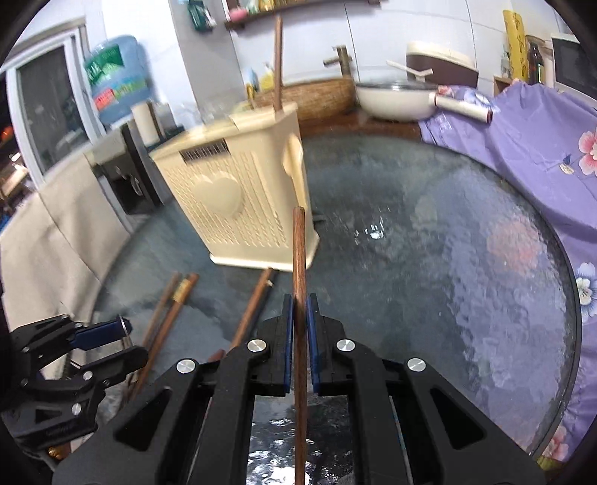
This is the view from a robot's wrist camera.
Roughly how far is the point at (226, 215) from the cream perforated utensil holder @ (238, 201) in the actual scene? Measure in m.
0.027 meters

Roughly how far is the brown chopstick @ (299, 258) from the point at (280, 350) in the actual scene? Measure in m.
0.074 meters

Roughly how far is the point at (307, 113) from the point at (454, 111) in the actual scene? Measure in m.
0.464 meters

Roughly how far is the point at (219, 184) from the point at (394, 223) in the actual scene? Measure in m.
0.208 meters

Which is at less depth: the cream perforated utensil holder @ (238, 201) or the brown chopstick @ (299, 258)?
the brown chopstick

Please report the distance between the lens and the point at (394, 223). Measure in m.
0.270 meters

